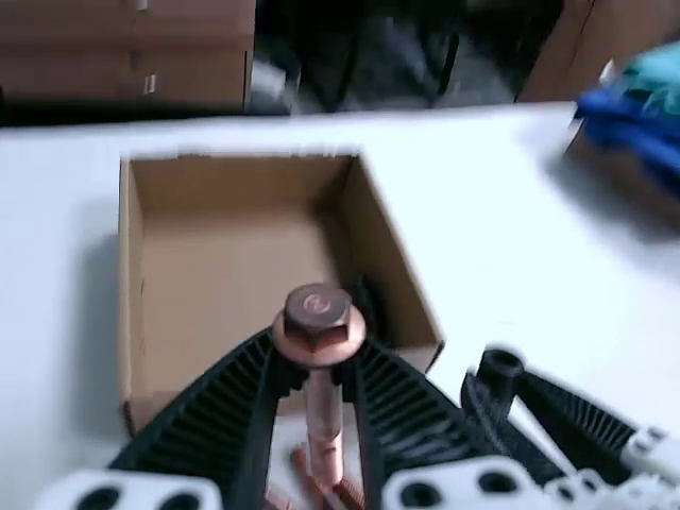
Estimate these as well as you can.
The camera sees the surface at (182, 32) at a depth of 0.852 meters.
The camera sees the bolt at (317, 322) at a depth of 0.109 meters.
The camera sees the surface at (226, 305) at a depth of 0.279 meters.
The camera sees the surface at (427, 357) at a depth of 0.237 meters.
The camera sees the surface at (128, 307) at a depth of 0.214 meters.
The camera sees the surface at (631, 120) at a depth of 0.399 meters.
